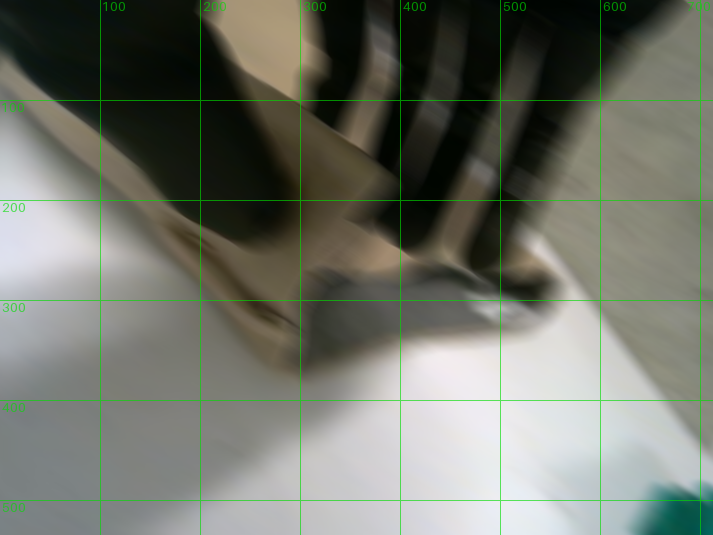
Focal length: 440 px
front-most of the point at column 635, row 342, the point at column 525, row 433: the point at column 525, row 433
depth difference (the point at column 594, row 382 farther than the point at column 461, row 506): 8.1 in
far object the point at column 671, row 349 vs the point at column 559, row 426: the point at column 671, row 349
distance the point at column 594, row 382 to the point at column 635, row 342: 8.0 in
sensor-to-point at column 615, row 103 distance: 21.0 in
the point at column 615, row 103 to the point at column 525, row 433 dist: 18.1 in
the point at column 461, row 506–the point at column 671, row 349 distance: 18.7 in
